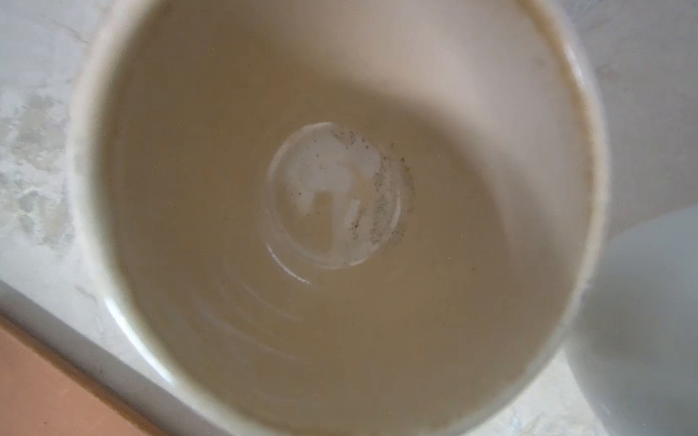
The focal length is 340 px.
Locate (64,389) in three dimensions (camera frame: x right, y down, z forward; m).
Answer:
(-0.160, 0.091, 0.193)

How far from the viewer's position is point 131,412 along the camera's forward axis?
18.2 cm

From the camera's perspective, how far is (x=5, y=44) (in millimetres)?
229

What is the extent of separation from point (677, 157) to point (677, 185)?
0.011 metres

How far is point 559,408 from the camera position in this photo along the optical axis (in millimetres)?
141

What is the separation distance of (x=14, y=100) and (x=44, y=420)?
18.5 cm

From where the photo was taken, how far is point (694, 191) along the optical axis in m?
0.137

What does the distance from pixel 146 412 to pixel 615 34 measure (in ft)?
0.941

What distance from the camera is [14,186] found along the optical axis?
217 millimetres

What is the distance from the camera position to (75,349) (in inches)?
7.75

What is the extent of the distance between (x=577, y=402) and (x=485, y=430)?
0.040m

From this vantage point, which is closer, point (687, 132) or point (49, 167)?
point (687, 132)

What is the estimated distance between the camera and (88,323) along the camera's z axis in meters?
0.196

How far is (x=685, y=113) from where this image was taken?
140 mm

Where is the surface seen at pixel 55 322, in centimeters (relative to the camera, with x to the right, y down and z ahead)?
(-17.2, 5.7, 20.2)

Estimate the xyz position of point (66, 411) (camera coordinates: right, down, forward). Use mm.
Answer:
(-158, 102, 192)

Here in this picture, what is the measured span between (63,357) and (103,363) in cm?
2.8

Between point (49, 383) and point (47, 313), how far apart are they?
0.122 ft

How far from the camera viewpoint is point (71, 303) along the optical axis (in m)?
0.200
